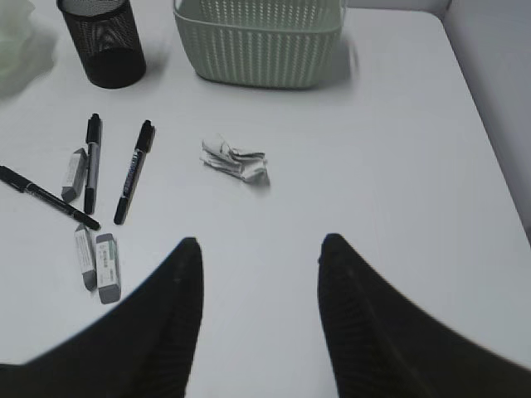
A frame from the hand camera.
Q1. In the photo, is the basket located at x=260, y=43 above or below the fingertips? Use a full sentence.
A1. In the photo, the basket located at x=260, y=43 is above the fingertips.

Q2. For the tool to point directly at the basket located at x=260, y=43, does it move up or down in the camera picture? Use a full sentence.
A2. Going by the hand-eye camera, the hand must shift toward the basket located at x=260, y=43 up.

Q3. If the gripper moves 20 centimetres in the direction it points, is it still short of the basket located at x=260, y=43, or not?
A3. yes

